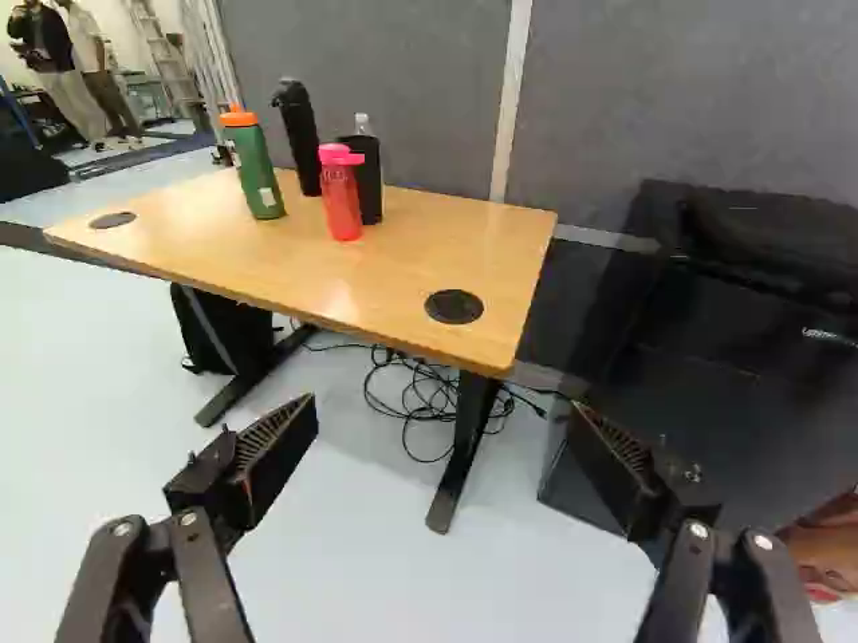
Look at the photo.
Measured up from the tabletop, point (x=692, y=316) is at 1.7 cm.
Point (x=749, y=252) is 12.0 cm above the tabletop.
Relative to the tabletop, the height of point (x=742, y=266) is 10.2 cm.
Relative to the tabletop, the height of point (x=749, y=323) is 2.6 cm.
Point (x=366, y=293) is 0.0 cm above the tabletop.
